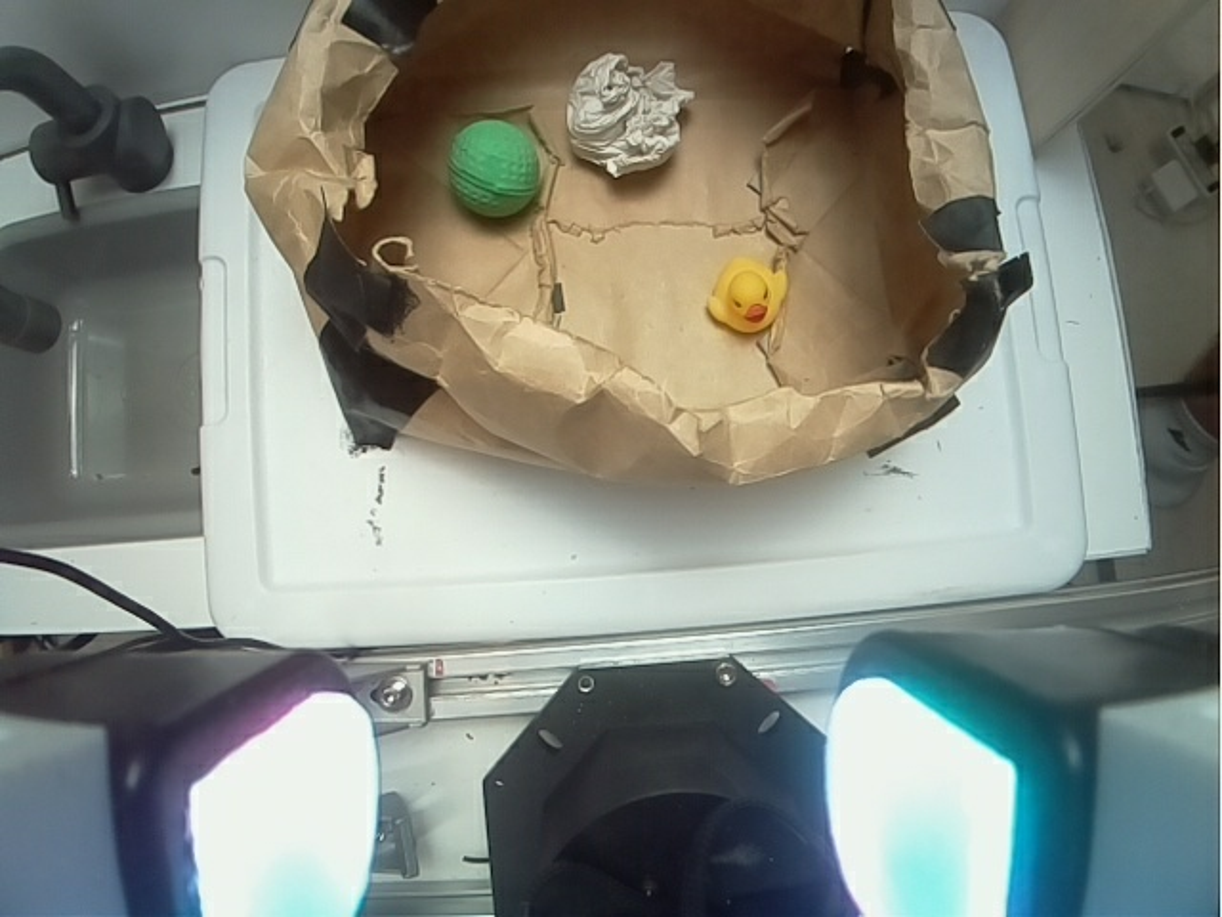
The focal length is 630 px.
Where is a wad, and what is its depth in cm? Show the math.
Pixel: (627, 109)
Opposite edges: (570, 96), (679, 132)
Size in the image = √((679 − 570)² + (132 − 96)²) = 115 px
True size ≈ 5.2 cm
Distance from the camera = focal length × true size ÷ size in the image = 630 × 5.2 ÷ 115 = 28.5 cm
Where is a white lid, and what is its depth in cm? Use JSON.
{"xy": [631, 535], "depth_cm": 28.6}
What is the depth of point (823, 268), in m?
0.295
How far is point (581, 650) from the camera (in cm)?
28.6
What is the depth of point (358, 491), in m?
0.292
